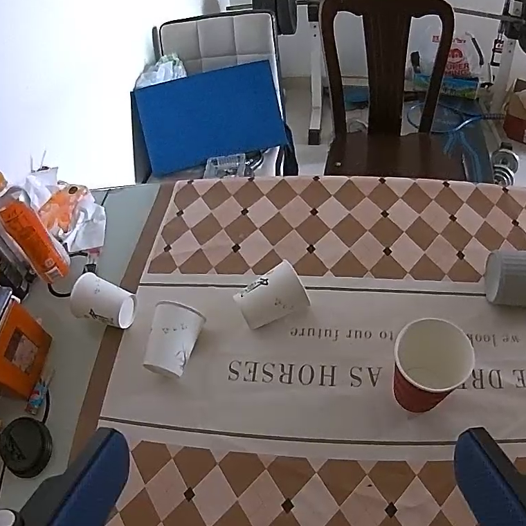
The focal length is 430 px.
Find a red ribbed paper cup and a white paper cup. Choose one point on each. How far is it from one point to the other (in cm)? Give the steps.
Red ribbed paper cup: at (433, 351), depth ≈ 48.2 cm
White paper cup: at (176, 323), depth ≈ 54.9 cm
Gap in the image plane ≈ 32.2 cm
Depth gap = 54.9 - 48.2 = 6.7 cm
Distance = √(gap in the image plane² + depth gap²) = √(32.2² + 6.7²) = 32.9 cm
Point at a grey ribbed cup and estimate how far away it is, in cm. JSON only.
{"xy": [518, 276], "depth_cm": 53.2}
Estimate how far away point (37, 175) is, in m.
0.708
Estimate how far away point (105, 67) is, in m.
0.947
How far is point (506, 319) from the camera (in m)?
0.580
